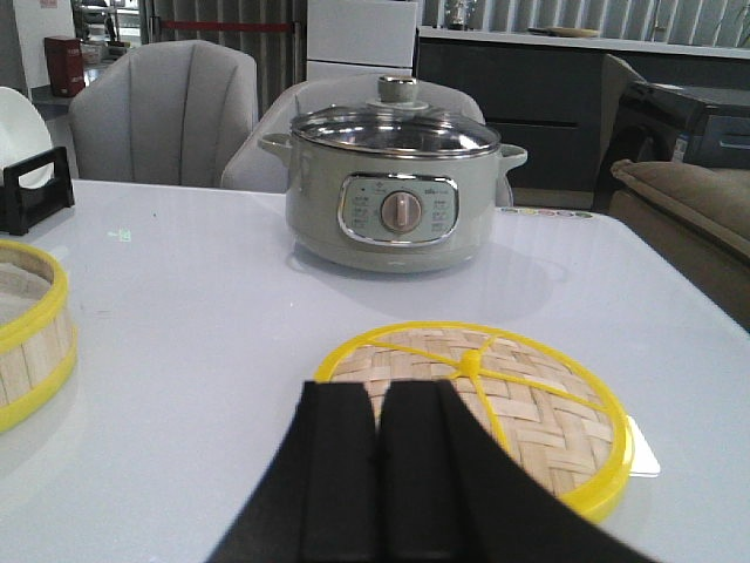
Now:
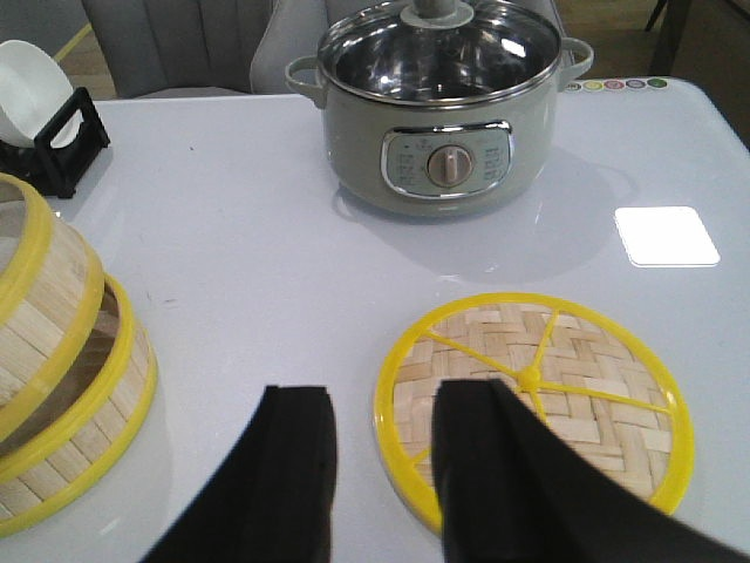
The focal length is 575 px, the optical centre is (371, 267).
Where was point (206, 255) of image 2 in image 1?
[152, 283]
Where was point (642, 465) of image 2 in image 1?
[584, 447]
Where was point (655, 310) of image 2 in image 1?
[591, 353]
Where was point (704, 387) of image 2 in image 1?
[643, 410]
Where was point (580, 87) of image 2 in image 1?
[517, 211]
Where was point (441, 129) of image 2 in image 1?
[395, 175]
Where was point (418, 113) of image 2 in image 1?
[376, 159]
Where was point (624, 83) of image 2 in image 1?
[555, 213]
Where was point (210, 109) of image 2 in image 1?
[179, 194]
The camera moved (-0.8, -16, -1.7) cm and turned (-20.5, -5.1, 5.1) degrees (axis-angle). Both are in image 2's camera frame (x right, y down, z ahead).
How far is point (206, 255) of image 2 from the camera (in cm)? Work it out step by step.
Match in image 1: (152, 283)
Lens distortion: small
Without the rotation = (152, 283) rotated by (20.5, 5.1, -5.1) degrees = (193, 91)
Parallax in y = 91 − 255 = -164 px
Pixels from centre = 91 − 267 = -176 px
Depth = (focal length × move down − pixels from centre × move ahead) / parallax = (575 × (-16) − (-176) × (-1.7)) / (-164) = (-9200 − 299.2) / (-164) = -9499.2 / (-164) = 57.9 cm
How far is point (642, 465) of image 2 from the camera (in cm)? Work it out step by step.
Match in image 1: (584, 447)
Lens distortion: small
Without the rotation = (584, 447) rotated by (20.5, 5.1, -5.1) degrees = (641, 217)
Parallax in y = 217 − 465 = -248 px
Pixels from centre = 217 − 267 = -50 px
Depth = (focal length × move down − pixels from centre × move ahead) / parallax = (575 × (-16) − (-50) × (-1.7)) / (-248) = (-9200 − 85) / (-248) = -9285 / (-248) = 37.4 cm
